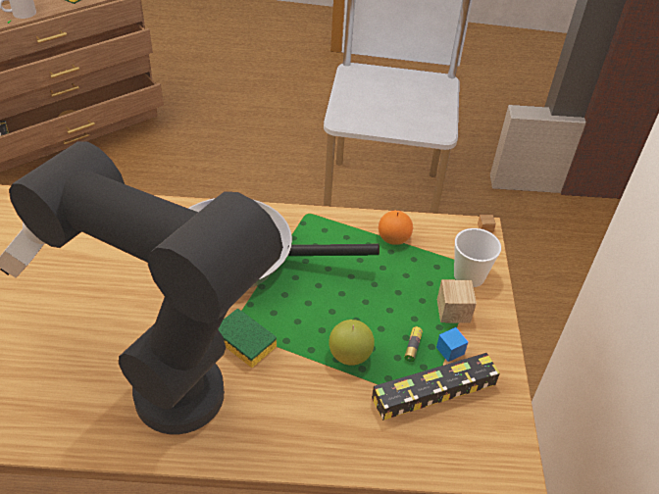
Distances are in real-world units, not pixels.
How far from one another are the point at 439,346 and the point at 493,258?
0.636 ft

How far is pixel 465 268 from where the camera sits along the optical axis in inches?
53.83

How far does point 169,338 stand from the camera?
3.271 feet

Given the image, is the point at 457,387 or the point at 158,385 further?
the point at 457,387

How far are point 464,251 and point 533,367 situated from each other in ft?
3.475

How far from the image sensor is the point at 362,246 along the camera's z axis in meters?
1.372

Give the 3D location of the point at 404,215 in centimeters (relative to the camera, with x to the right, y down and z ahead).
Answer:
(14.7, -6.3, 145.1)

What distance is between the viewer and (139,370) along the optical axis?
107.7 centimetres

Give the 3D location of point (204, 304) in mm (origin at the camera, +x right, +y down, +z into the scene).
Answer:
(-143, 66, 846)

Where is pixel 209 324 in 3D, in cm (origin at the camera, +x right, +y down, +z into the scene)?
(-15.5, 10.1, 95.5)

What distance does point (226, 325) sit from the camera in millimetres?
1280

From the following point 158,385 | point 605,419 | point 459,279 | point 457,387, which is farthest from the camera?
point 605,419

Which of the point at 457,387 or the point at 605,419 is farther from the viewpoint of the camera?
the point at 605,419

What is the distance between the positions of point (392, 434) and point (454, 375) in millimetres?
143

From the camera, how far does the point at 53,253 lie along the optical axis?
1.418m

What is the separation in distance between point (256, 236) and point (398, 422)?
0.487 meters

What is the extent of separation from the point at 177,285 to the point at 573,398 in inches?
46.49

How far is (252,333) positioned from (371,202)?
5.359ft

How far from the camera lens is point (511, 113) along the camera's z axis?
270.9cm

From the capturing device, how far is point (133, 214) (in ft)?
3.034

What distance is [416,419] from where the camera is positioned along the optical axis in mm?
1201

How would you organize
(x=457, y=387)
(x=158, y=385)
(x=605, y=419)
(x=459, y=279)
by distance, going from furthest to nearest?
(x=605, y=419) → (x=459, y=279) → (x=457, y=387) → (x=158, y=385)
